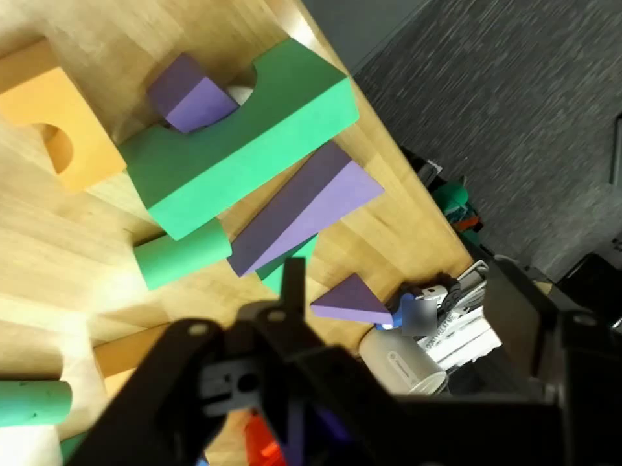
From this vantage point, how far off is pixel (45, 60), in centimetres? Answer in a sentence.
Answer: The range from the camera to pixel (45, 60) is 25.1 centimetres.
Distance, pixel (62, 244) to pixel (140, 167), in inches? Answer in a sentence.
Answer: Pixel (62, 244) and pixel (140, 167) are 4.2 inches apart.
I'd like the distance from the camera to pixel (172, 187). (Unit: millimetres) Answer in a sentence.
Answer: Pixel (172, 187) is at a depth of 284 millimetres.
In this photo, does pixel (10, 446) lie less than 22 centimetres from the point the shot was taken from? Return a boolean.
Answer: False
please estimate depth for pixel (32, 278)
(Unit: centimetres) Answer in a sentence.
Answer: The range from the camera to pixel (32, 278) is 36.4 centimetres.
